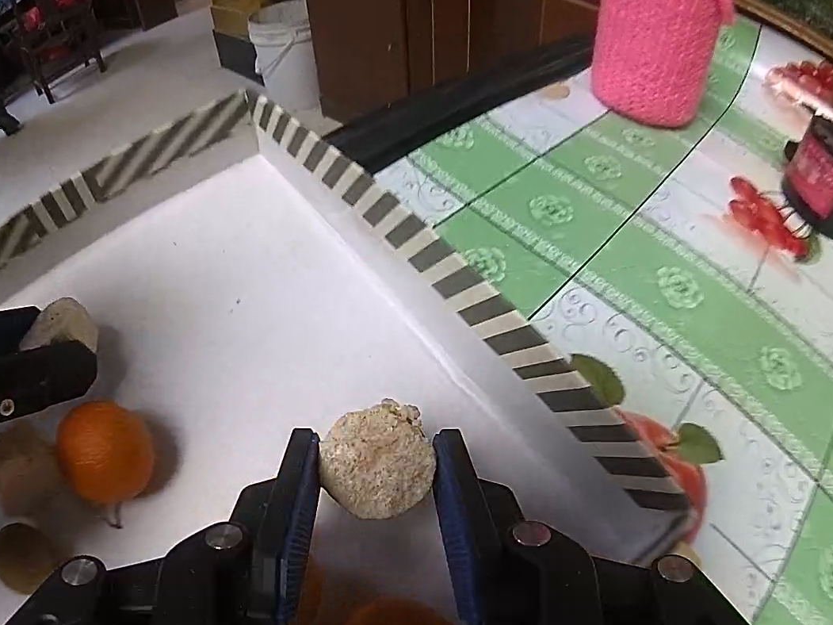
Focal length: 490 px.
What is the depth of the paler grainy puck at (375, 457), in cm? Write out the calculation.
Actual span ≈ 2.7 cm
Opposite edges: (357, 410), (397, 516)
Span in pixels = √((397 - 357)² + (516 - 410)²) = 113 px
Distance from the camera = focal length × actual span / span in pixels = 490 × 2.7 / 113 = 11.7 cm
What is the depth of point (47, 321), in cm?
14.0
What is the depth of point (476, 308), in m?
0.136
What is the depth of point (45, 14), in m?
1.801
